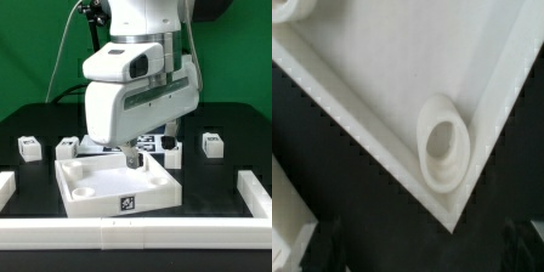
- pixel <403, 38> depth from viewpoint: 13cm
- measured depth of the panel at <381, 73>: 14cm
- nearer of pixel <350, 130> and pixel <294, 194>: Pixel <350, 130>
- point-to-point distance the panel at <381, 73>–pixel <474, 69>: 7cm
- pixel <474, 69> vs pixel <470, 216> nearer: Pixel <474, 69>
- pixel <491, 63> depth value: 14cm
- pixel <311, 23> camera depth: 13cm
